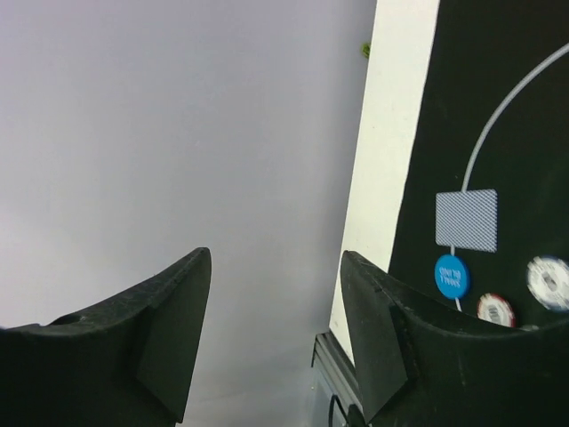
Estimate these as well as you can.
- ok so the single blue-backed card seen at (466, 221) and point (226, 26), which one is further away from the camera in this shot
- I'd go with point (226, 26).
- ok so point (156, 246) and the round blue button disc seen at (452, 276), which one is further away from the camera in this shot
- I'd go with point (156, 246).
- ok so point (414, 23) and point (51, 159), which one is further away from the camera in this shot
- I'd go with point (51, 159).
